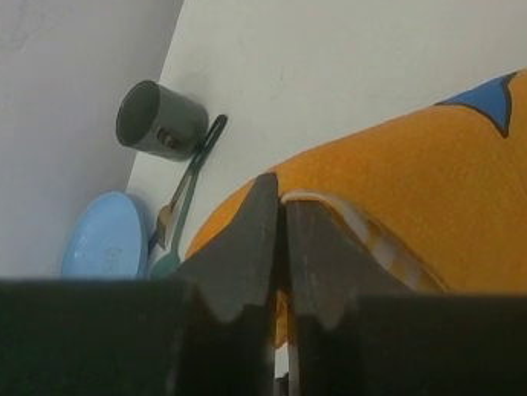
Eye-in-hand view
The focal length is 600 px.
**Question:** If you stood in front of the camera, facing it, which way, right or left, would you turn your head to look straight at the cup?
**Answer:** Right.

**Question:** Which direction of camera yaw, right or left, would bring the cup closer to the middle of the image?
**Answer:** Left.

